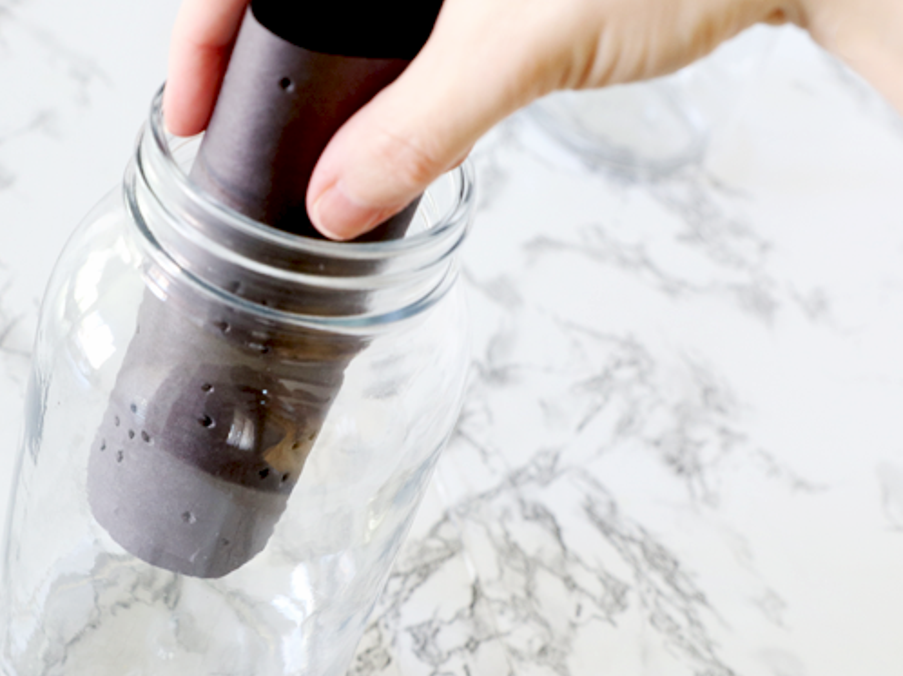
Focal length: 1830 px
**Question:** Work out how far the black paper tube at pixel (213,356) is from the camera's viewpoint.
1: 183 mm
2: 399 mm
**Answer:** 2

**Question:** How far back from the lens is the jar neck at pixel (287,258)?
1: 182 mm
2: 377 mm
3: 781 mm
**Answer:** 2

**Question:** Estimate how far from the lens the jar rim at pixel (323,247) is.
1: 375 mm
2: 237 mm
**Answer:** 1

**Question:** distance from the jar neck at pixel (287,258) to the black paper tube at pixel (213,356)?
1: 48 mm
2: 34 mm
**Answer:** 2

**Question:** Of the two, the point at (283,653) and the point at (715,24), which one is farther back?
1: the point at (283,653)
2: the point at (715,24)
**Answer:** 1

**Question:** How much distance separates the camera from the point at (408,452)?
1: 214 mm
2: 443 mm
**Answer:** 2

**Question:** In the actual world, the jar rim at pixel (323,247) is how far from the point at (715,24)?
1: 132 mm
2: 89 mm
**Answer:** 2

